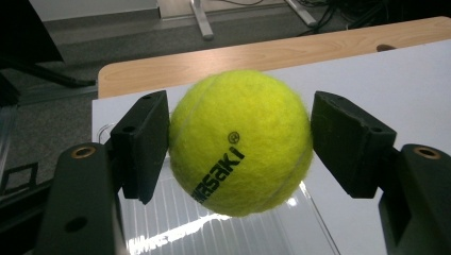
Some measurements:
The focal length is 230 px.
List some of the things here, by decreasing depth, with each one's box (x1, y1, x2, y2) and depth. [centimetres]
- white board: [93, 40, 451, 255]; 37.2 cm
- clear plastic container: [119, 157, 339, 255]; 22.8 cm

